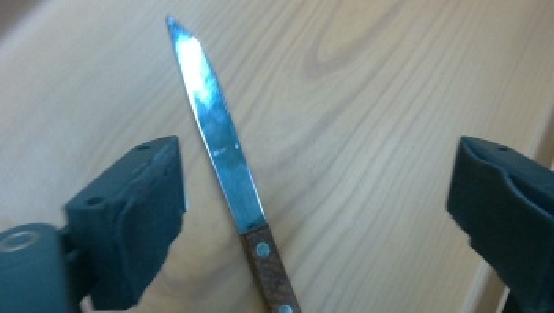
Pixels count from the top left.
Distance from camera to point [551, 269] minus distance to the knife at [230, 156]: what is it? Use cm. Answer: -9.7 cm
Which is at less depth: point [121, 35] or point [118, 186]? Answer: point [118, 186]
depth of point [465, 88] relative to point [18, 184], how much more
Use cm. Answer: 5.9 cm
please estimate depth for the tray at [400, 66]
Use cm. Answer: 19.4 cm
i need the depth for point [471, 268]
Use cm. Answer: 17.4 cm
